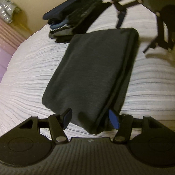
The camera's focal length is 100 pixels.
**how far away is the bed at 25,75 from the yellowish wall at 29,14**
around 59.7 inches

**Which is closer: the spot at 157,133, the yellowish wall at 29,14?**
the spot at 157,133

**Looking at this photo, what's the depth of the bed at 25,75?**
around 20.9 inches

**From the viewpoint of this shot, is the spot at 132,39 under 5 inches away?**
no

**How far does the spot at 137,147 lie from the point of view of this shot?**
around 2.0 inches

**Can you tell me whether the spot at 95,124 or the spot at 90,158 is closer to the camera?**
the spot at 90,158

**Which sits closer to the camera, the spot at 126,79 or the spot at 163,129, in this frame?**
the spot at 163,129

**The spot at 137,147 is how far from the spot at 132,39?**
around 9.0 inches

